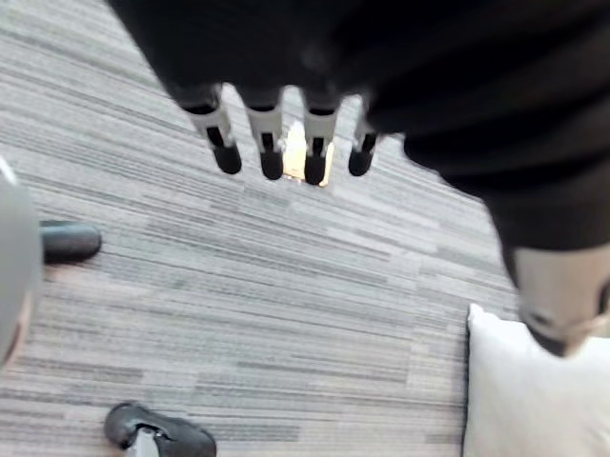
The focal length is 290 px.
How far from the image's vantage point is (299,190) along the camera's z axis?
623 mm

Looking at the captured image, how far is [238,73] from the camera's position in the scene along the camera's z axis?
7.3cm

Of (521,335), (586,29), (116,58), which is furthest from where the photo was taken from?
(521,335)

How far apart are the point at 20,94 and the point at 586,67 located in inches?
28.02

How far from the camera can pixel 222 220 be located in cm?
55.6

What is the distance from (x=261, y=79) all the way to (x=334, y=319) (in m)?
0.579

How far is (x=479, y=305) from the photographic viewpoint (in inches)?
29.83

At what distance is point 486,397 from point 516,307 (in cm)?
29.4

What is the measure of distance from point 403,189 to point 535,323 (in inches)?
22.77

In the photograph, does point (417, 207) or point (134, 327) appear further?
point (417, 207)

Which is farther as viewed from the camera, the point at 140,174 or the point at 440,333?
the point at 440,333

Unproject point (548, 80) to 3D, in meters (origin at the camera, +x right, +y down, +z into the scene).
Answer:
(0.073, -0.049, 0.088)

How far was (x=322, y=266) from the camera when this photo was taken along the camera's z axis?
61.8 cm

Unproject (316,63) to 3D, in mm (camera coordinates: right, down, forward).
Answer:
(1, -45, 73)

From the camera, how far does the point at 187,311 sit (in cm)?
51.4

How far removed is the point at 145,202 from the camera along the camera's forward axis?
0.514m

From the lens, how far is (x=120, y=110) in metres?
0.518

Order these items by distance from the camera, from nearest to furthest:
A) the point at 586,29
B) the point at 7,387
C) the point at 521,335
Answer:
the point at 586,29 < the point at 7,387 < the point at 521,335

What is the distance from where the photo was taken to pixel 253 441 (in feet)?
1.714

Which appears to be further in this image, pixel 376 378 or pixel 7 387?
pixel 376 378

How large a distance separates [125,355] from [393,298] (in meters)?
0.539

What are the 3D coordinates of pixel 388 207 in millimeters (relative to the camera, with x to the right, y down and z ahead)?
(187, -74, 698)

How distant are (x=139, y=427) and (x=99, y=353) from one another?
0.133 meters
